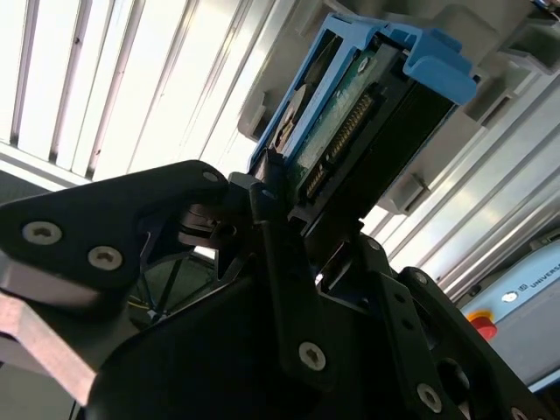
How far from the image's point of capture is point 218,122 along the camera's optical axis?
0.35m

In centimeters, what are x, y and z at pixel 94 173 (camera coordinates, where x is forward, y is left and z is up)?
(38.7, 20.6, 3.9)

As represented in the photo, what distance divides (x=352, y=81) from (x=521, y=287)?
401mm

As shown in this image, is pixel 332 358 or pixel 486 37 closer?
pixel 332 358

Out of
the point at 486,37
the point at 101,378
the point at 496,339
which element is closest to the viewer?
the point at 101,378

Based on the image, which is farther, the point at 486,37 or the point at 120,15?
the point at 120,15

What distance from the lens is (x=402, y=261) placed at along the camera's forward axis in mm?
437

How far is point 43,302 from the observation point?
6.3 cm

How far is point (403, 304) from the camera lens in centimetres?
9.3

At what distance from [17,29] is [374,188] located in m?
0.36

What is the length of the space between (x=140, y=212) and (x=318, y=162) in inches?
2.54

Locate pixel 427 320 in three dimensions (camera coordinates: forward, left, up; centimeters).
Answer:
(10.7, -4.6, -3.5)

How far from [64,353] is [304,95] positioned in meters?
0.16

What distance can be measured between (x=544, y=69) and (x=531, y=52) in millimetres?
20

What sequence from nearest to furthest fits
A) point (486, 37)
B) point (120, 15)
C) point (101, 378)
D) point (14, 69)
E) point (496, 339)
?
point (101, 378), point (486, 37), point (120, 15), point (14, 69), point (496, 339)

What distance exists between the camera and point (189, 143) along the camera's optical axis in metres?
0.36

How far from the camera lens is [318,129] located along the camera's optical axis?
0.14m

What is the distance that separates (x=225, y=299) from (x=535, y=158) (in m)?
0.40

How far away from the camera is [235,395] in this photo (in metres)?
0.06

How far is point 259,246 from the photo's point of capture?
92mm

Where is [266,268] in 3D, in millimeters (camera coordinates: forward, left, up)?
(83, 3, -14)

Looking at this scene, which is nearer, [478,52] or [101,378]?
[101,378]

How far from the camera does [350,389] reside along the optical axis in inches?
2.79
